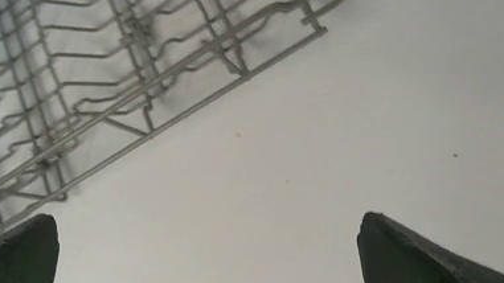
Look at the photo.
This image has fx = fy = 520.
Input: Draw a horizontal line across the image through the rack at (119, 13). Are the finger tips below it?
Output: Yes.
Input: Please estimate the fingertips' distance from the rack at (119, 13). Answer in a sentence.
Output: The distance from the fingertips to the rack at (119, 13) is 33.9 cm.
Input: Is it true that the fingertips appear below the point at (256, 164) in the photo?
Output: Yes.
